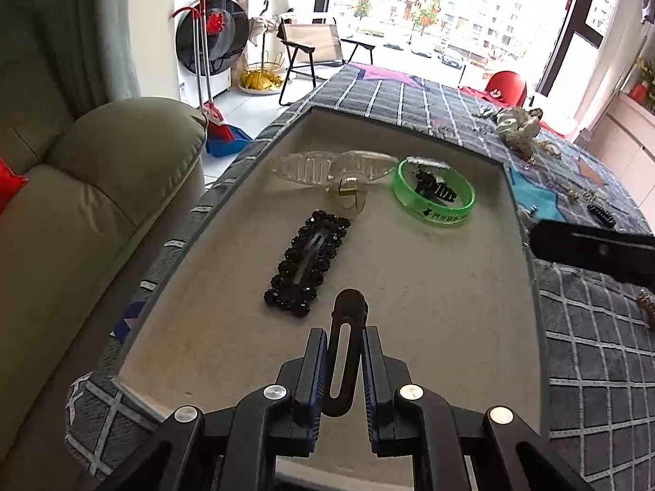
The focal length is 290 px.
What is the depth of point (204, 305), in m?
0.155
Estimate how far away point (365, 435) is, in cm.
12.7
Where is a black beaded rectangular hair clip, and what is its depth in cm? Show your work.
Pixel: (292, 291)
Edges: (286, 251), (326, 270)
Size in pixels = √((326 - 286)² + (270 - 251)²) = 44 px
Actual size ≈ 2.7 cm
Distance = focal length · actual size / size in pixels = 290 · 2.7 / 44 = 17.8 cm
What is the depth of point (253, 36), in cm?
130.8
